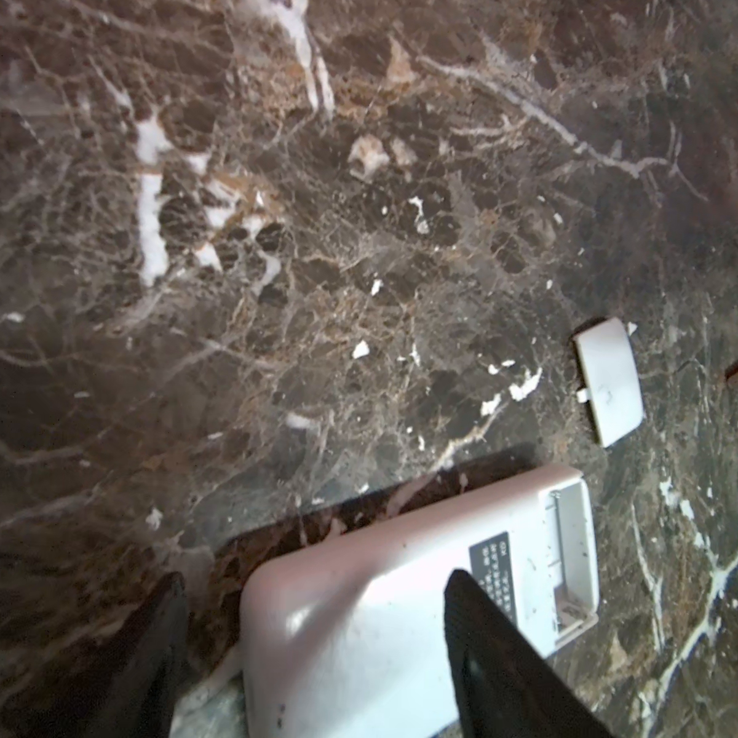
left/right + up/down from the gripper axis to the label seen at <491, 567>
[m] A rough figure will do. 0.06 right / 0.02 down
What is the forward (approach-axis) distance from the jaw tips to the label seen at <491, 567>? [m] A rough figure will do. 0.02
